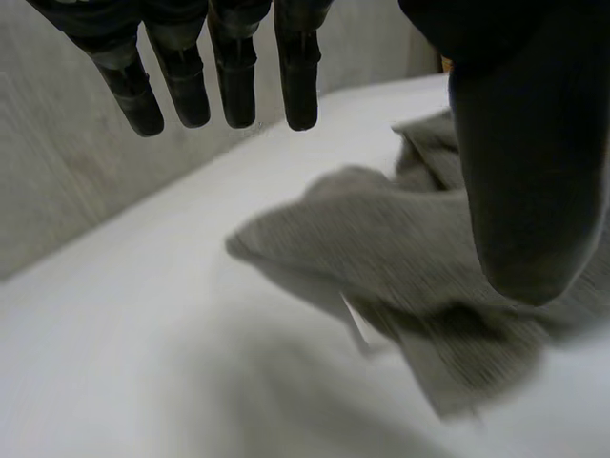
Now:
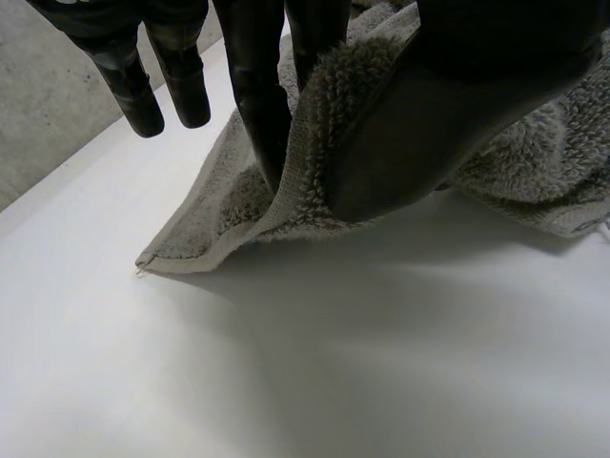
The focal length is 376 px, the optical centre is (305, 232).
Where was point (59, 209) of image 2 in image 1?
[130, 249]
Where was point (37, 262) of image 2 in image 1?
[104, 296]
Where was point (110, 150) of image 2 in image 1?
[181, 201]
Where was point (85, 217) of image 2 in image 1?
[149, 262]
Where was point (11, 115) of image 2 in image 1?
[112, 159]
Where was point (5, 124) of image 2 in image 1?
[106, 165]
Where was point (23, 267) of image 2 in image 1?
[93, 297]
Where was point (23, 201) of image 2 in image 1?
[103, 232]
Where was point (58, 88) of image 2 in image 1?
[153, 141]
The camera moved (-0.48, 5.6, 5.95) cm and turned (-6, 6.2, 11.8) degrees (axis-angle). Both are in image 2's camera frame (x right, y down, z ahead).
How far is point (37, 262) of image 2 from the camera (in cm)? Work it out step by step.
In image 1: (104, 296)
Lens distortion: small
Without the rotation = (104, 296) rotated by (6, -6.2, -11.8) degrees = (68, 305)
Shift in y = 305 - 262 = 43 px
Pixels from centre = 305 - 232 = 73 px
Depth = (focal length * move down - pixels from centre * move ahead) / shift = (376 * 5.6 - 73 * 5.95) / 43 = (2105.6 - 434.35) / 43 = 1671.25 / 43 = 38.9 cm
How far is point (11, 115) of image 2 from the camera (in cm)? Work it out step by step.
In image 1: (112, 159)
Lens distortion: small
Without the rotation = (112, 159) rotated by (6, -6.2, -11.8) degrees = (36, 161)
Shift in y = 161 - 115 = 46 px
Pixels from centre = 161 - 232 = -71 px
Depth = (focal length * move down - pixels from centre * move ahead) / shift = (376 * 5.6 - (-71) * 5.95) / 46 = (2105.6 - (-422.45)) / 46 = 2528.05 / 46 = 55.0 cm
